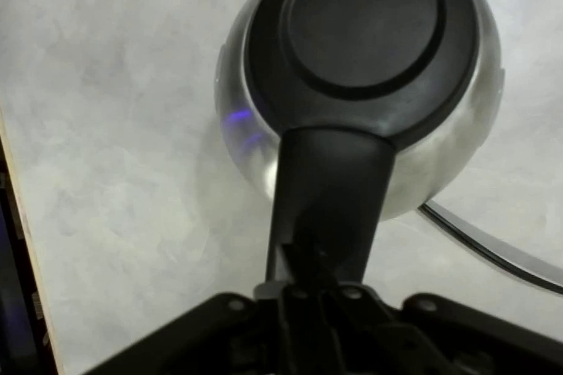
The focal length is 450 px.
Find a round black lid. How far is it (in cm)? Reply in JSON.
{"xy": [360, 63], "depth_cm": 16.3}
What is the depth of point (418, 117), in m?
0.16
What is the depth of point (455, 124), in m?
0.17
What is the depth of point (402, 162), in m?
0.17
